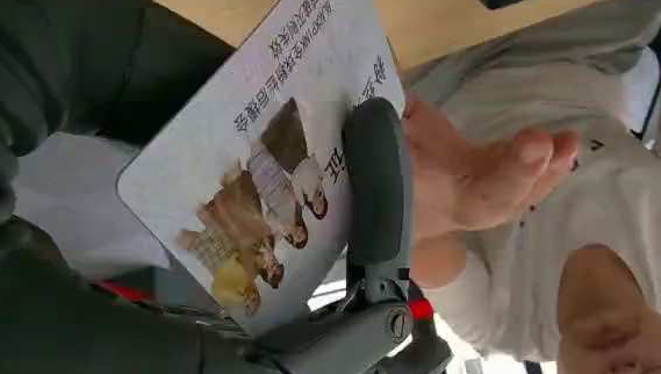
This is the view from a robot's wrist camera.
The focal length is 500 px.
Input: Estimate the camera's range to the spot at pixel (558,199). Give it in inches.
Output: Roughly 27.7 in.
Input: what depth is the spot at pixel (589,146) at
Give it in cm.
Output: Roughly 73.1 cm.
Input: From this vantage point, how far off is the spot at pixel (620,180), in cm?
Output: Roughly 68.0 cm.
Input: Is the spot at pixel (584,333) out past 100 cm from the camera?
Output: No.
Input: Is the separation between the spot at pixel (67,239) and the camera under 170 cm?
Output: No.
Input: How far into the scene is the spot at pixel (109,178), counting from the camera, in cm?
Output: Roughly 209.7 cm.
